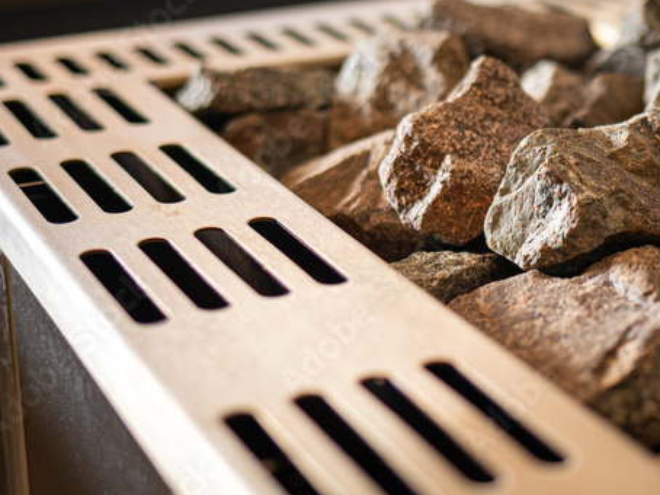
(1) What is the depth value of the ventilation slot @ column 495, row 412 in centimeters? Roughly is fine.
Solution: approx. 62 centimeters
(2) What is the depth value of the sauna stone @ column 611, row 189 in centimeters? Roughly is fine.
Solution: approx. 72 centimeters
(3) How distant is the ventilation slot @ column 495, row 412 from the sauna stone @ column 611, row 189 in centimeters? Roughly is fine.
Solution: approx. 13 centimeters
